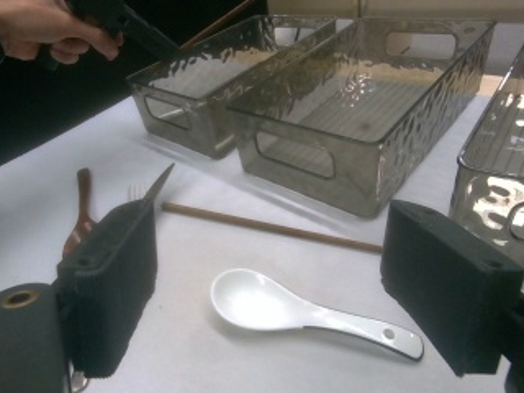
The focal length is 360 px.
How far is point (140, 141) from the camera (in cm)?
47.9
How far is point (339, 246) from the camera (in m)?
0.281
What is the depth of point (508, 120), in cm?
35.5
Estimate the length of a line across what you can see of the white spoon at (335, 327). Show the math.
Physical size: about 13.5 cm
Endpoints: (211, 286), (421, 356)
Size in pixels = sqrt((421 - 211)^2 + (356 - 286)^2) = 221 px
